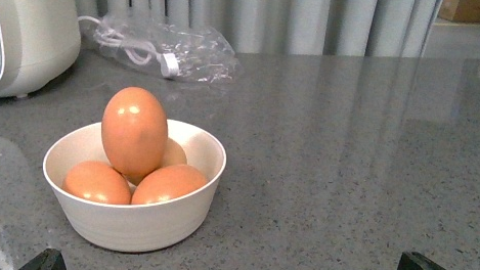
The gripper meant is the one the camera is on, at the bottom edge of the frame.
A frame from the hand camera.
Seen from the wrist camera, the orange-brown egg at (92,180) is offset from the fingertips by 3 inches left.
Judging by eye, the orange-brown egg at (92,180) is 10 inches from the camera.
